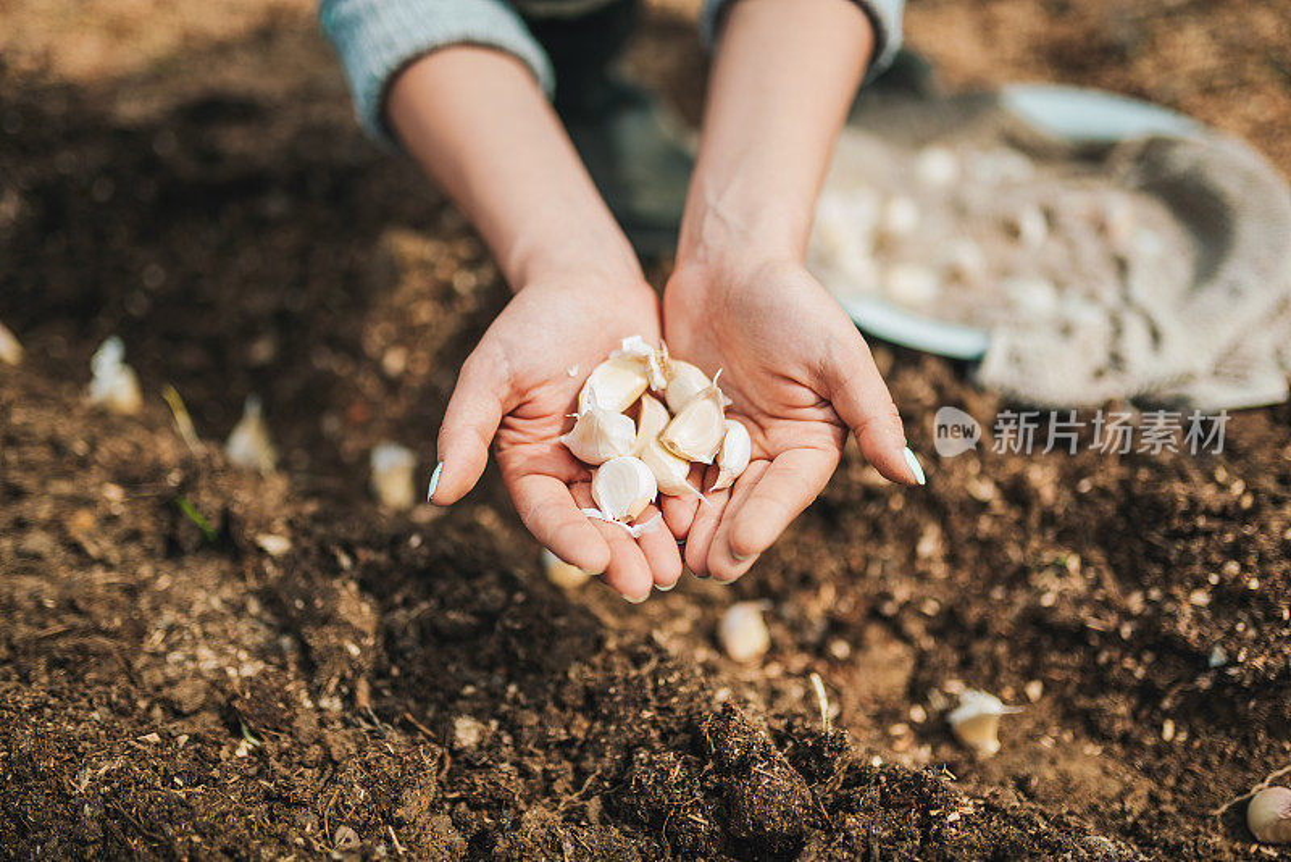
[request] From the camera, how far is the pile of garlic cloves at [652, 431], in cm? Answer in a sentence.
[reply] It's 45.9 cm away.
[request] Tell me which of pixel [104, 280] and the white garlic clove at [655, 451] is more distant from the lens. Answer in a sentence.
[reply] I think pixel [104, 280].
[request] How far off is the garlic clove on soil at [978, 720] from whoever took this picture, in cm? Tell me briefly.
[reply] Somewhere near 48.3 cm.
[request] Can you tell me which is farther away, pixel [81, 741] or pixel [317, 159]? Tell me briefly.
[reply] Pixel [317, 159].
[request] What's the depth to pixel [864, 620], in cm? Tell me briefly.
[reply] Approximately 54.5 cm.
